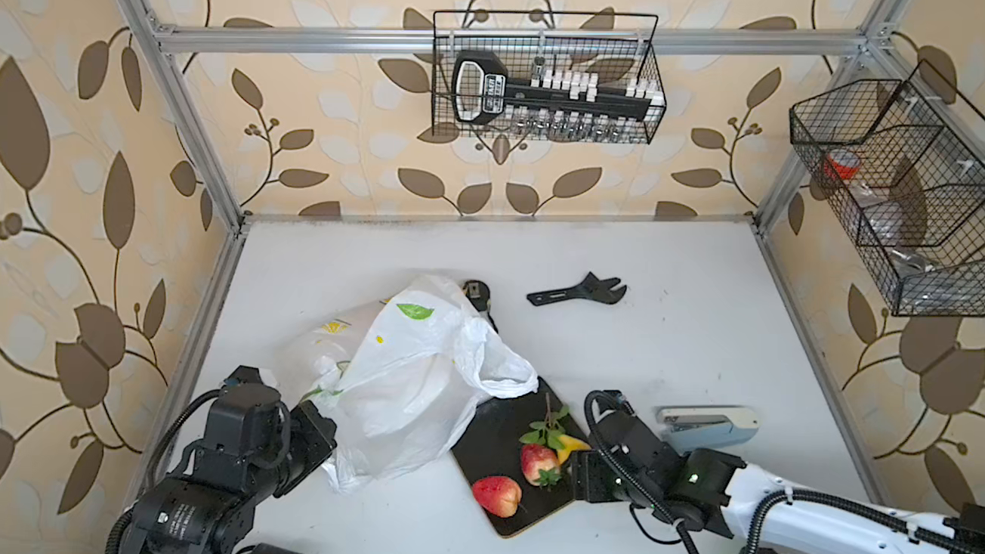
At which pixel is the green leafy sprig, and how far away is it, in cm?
(549, 431), 85.8 cm
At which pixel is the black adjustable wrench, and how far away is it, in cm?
(608, 291), 109.5 cm
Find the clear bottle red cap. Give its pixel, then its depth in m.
(907, 263), 0.731 m
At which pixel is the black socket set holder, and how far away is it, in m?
(483, 88), 0.855 m
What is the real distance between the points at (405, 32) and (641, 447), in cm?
73.9
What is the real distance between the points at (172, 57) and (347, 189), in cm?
39.9
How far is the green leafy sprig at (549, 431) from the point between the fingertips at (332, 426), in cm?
33.3
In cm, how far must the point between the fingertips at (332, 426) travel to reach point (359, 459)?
8.5
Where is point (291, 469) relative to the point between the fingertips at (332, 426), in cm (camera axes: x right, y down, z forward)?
-1.1, 0.9, -13.5
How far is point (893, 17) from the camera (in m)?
0.883
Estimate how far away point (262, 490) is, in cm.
54.2
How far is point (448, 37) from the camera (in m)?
0.913
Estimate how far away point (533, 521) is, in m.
0.812
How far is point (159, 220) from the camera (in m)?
0.995
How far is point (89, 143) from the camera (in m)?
0.815
